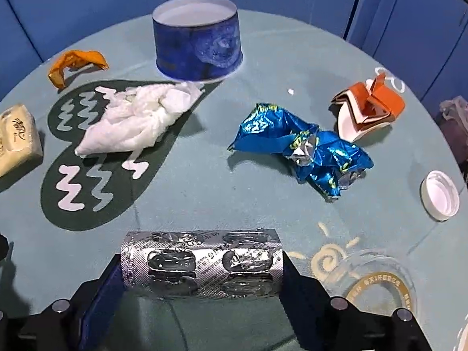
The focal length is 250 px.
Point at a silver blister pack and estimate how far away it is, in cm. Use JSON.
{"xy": [200, 264], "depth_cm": 10.2}
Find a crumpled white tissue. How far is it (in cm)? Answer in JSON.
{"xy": [136, 120], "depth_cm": 14.7}
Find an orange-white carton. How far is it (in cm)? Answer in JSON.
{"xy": [368, 108], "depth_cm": 14.5}
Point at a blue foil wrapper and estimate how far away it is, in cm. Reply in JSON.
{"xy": [304, 148], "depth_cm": 12.9}
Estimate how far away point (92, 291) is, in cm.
8.0
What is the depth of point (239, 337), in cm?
11.2
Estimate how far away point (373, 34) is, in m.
0.889
